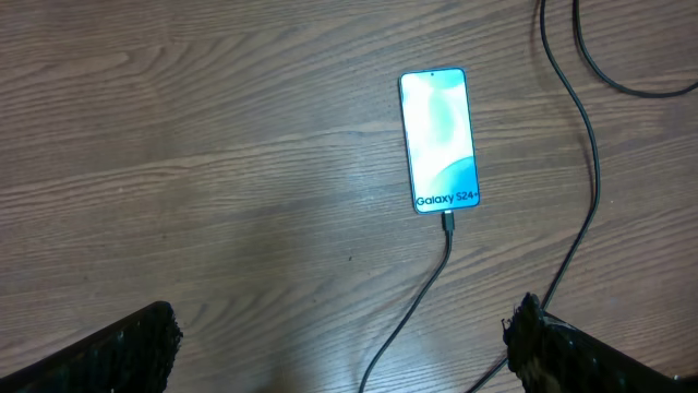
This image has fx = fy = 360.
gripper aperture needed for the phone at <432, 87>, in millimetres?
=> Probably around 74 mm.
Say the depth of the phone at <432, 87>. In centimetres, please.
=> About 39.6 cm from the camera.
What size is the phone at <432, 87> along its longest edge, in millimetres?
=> Somewhere around 158 mm.
